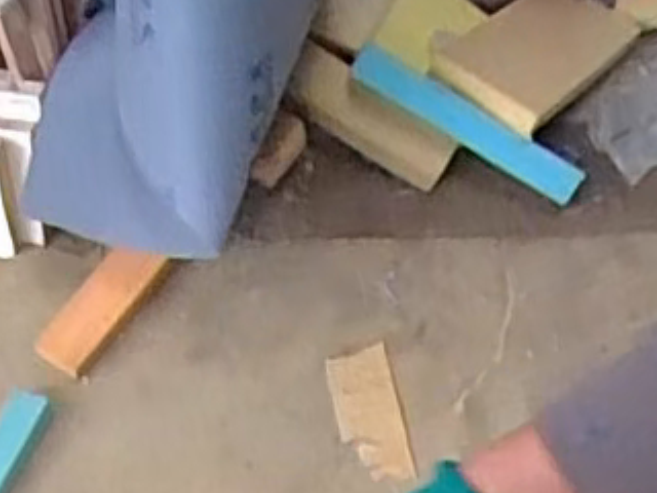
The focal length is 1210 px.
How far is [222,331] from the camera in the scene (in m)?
1.572

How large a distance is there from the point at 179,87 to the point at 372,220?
0.389 m

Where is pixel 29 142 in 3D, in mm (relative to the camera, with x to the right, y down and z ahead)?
(-381, -132, 1526)

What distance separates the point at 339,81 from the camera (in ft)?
5.421

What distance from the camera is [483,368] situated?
1483mm

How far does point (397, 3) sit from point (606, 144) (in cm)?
34.9

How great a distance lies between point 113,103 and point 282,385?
40.6cm

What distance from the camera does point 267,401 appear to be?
149.5cm

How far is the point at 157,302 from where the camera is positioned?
1591 millimetres

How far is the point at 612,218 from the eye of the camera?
1660 mm

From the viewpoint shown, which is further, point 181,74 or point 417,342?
point 417,342

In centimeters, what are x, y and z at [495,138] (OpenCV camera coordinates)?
(22.0, -14.2, 165.2)

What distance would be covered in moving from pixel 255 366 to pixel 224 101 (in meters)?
0.347

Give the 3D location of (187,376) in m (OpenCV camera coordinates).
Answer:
(-0.181, 0.167, 1.531)

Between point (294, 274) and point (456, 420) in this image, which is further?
point (294, 274)

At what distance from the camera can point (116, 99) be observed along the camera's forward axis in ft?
4.685

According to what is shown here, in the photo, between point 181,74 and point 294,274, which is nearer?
point 181,74

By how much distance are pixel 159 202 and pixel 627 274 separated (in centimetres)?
62.0

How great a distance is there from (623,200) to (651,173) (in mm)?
62

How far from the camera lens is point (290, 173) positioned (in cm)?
168.9

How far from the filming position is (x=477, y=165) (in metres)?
1.662
